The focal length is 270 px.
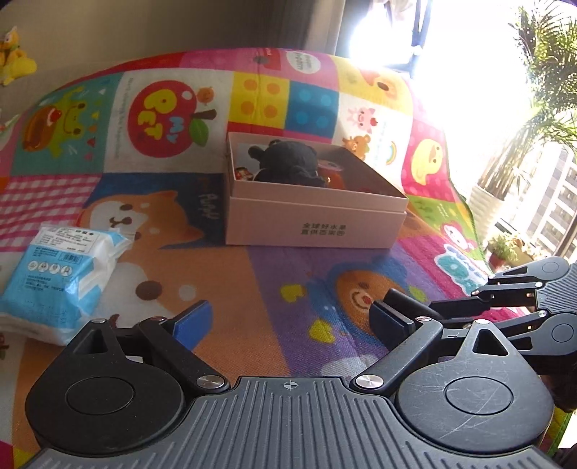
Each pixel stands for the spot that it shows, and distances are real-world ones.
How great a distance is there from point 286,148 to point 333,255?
14.3 centimetres

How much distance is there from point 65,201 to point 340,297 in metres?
0.357

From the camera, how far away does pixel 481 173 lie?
1.458 metres

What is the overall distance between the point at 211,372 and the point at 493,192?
1912 mm

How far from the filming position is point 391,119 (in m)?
0.509

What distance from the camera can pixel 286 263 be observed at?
0.835 feet

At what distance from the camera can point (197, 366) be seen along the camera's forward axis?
6.8 cm

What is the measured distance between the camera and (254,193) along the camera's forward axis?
0.234 metres

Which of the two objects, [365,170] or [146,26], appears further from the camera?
[146,26]

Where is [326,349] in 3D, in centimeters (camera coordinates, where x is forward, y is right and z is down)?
(18.1, 2.7, 8.0)

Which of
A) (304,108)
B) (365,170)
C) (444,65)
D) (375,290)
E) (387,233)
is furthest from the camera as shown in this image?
(444,65)

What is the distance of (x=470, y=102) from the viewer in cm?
160.7

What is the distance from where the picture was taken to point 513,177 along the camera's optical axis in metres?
1.222

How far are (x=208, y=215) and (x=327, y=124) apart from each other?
298mm

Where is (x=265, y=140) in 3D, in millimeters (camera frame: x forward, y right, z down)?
(387, -36, -147)

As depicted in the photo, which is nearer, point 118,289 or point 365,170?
point 118,289

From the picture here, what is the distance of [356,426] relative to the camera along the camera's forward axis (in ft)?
0.148

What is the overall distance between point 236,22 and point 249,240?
1188 mm

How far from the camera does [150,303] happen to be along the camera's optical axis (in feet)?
0.598

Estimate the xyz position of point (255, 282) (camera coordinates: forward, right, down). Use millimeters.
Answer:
(227, -28, 37)

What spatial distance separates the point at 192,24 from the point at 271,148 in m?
1.056

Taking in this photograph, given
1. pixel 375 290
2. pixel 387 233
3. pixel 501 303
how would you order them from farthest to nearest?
1. pixel 387 233
2. pixel 375 290
3. pixel 501 303

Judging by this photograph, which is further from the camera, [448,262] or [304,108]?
[304,108]
